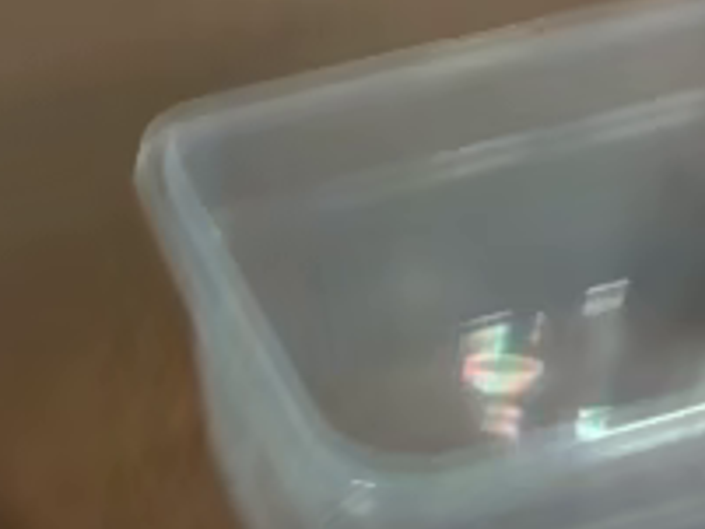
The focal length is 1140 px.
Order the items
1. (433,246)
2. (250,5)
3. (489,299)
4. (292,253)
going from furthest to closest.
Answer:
(250,5) > (489,299) > (433,246) > (292,253)

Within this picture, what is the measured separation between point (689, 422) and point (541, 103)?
131mm

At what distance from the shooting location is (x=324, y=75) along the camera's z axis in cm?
47.9

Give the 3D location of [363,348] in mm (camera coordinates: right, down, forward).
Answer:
(1, 25, 353)

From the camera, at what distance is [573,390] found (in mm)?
356

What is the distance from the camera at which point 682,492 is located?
23.1cm

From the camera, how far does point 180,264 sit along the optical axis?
0.819 feet

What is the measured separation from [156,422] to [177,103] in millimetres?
184

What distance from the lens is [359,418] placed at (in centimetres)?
34.3

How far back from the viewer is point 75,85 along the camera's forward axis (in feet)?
1.615

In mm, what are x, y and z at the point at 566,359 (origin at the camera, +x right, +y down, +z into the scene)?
(61, 28, 367)

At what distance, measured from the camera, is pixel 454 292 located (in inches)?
13.98

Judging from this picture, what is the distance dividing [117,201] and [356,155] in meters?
0.147

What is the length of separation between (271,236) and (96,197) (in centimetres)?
14.0

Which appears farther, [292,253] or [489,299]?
[489,299]

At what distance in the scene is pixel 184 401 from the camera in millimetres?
347

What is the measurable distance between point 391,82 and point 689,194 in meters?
0.115

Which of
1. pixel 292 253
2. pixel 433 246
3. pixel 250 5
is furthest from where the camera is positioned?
pixel 250 5

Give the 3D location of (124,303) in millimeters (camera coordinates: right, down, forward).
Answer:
(-78, 13, 381)

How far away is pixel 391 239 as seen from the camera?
0.332 meters

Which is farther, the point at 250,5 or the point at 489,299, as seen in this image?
the point at 250,5

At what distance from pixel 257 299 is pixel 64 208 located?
13.2cm
